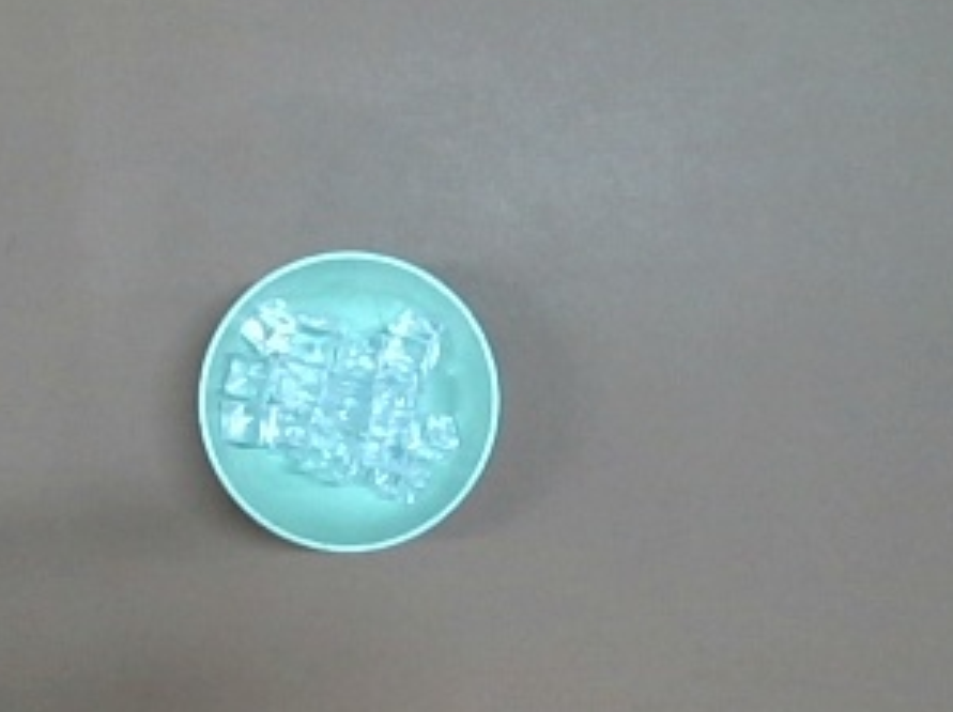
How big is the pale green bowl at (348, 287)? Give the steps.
True size ≈ 13.5 cm
Edges: (349, 251), (349, 550)
Apparent size = 550 - 251 = 299 px
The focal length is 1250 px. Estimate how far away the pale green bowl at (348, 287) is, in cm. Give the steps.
Depth = focal length * true size / apparent size = 1250 * 13.5 / 299 = 56.4 cm
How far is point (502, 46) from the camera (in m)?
0.58
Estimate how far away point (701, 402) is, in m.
0.61
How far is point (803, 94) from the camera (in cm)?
58.9
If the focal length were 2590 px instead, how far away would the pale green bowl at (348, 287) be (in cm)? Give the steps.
Depth = focal length * true size / apparent size = 2590 * 13.5 / 299 = 116.9 cm
